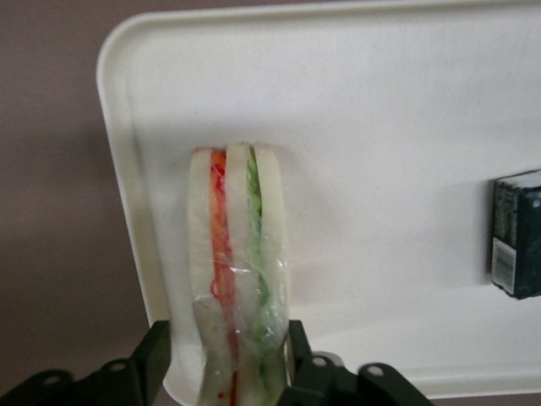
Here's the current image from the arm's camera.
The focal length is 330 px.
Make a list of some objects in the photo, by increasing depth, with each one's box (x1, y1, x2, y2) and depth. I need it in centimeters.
white tray: [97, 1, 541, 405]; 19.3 cm
black box: [491, 171, 541, 299]; 19.7 cm

